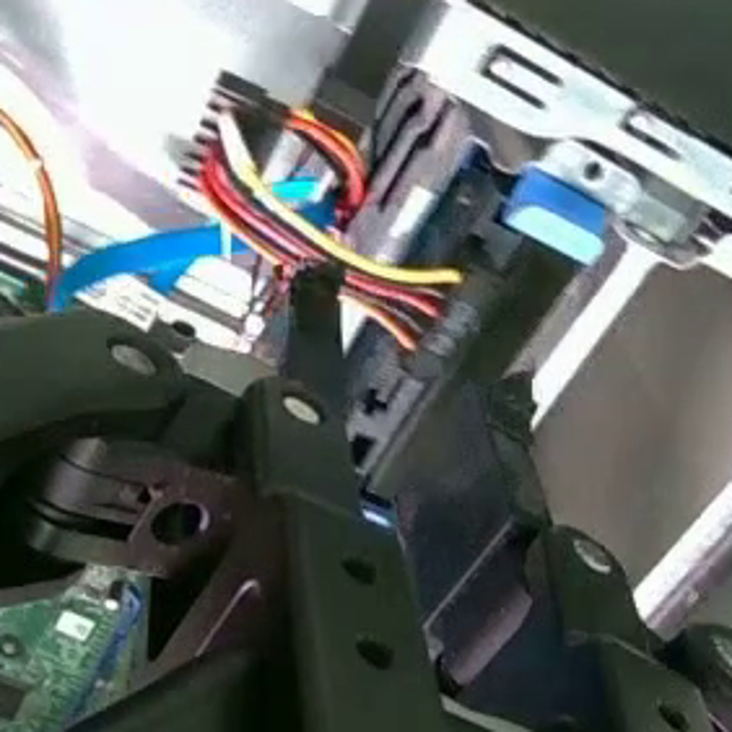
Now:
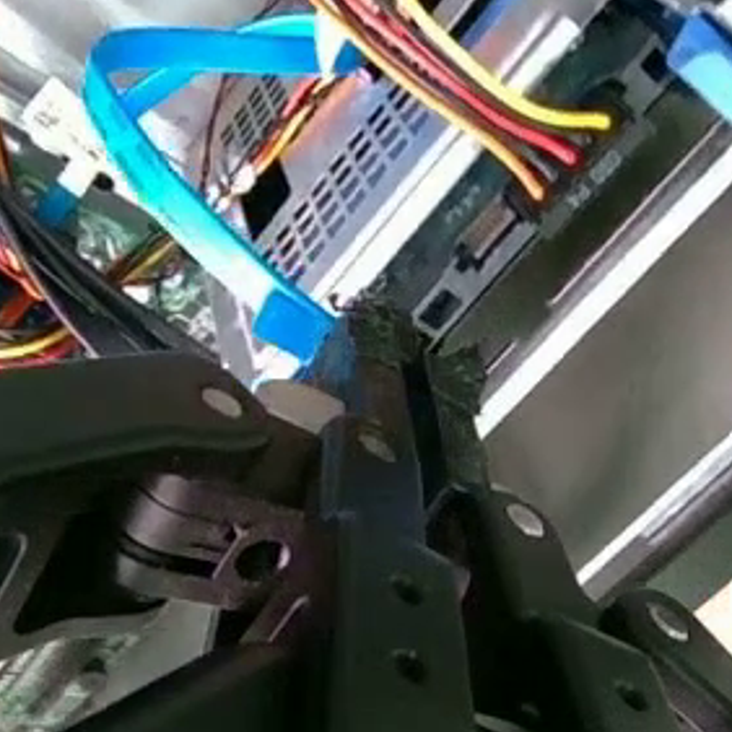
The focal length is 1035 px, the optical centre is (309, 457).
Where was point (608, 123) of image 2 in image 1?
[459, 277]
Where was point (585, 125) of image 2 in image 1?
[441, 281]
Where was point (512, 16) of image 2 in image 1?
[403, 181]
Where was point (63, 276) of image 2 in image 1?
hidden
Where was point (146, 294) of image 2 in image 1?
hidden
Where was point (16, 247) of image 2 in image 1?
hidden
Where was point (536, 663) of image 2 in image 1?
on the gripper
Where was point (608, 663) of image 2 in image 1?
on the gripper
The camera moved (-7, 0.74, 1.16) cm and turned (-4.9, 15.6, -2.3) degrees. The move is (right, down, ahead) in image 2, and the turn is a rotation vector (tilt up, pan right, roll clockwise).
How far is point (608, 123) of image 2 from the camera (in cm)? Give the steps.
In image 1: (459, 277)
Lens distortion: small
Corrected for the turn = (459, 277) rotated by (4.9, -15.6, 2.3) degrees = (185, 185)
Disparity in x = 185 - 608 = -423 px
Pixels from centre = 185 - 309 = -124 px
Depth = (focal length · move right - pixels from centre · move ahead) / disparity = (1035 · (-7) - (-124) · 1.16) / (-423) = (-7245 - (-143.84)) / (-423) = -7101.16 / (-423) = 16.8 cm
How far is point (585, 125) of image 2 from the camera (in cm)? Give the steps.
In image 1: (441, 281)
Lens distortion: small
Corrected for the turn = (441, 281) rotated by (4.9, -15.6, 2.3) degrees = (166, 187)
Disparity in x = 166 - 585 = -419 px
Pixels from centre = 166 - 309 = -143 px
Depth = (focal length · move right - pixels from centre · move ahead) / disparity = (1035 · (-7) - (-143) · 1.16) / (-419) = (-7245 - (-165.88)) / (-419) = -7079.12 / (-419) = 16.9 cm
